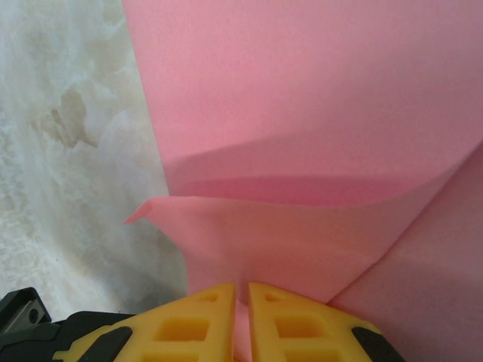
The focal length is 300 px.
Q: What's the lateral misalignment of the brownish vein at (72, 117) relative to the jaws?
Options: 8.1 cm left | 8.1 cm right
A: 8.1 cm left
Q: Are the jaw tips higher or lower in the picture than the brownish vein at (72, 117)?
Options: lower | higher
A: lower
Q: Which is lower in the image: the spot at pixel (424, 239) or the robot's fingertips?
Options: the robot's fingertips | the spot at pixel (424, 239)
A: the robot's fingertips
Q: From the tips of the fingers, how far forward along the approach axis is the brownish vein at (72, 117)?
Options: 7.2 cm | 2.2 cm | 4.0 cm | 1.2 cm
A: 7.2 cm
